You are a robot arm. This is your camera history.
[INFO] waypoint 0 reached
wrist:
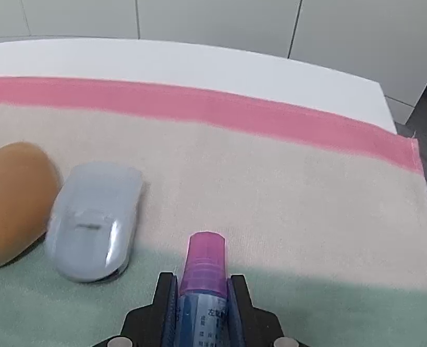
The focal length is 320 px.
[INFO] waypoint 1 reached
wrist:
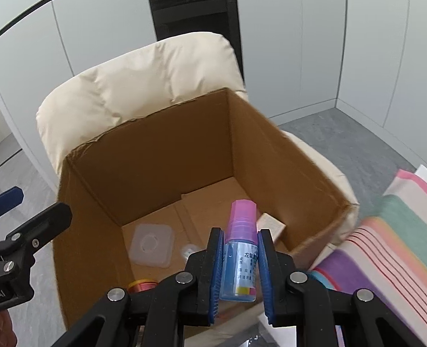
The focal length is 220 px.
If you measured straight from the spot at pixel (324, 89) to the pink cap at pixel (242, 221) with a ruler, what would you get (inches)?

Around 58.1 inches.

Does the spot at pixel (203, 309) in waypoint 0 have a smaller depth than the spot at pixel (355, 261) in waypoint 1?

Yes.

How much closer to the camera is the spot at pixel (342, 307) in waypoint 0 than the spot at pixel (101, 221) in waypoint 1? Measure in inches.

9.3 inches.

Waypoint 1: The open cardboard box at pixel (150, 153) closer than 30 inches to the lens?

Yes.

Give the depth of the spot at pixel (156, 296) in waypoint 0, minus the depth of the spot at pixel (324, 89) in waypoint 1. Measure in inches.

-45.9 inches.

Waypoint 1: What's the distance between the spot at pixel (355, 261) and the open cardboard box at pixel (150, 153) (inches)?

Around 15.2 inches.

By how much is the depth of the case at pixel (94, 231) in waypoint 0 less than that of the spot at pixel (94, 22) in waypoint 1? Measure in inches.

19.2 inches.

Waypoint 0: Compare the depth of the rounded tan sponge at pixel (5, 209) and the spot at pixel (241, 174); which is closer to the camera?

The rounded tan sponge at pixel (5, 209).

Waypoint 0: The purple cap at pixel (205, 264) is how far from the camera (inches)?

Around 4.6 inches.

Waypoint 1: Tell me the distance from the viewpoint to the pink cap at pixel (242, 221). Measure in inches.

Around 4.6 inches.

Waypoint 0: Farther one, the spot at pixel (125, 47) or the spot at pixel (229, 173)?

The spot at pixel (125, 47).

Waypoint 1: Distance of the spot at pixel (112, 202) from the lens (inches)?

Around 15.5 inches.

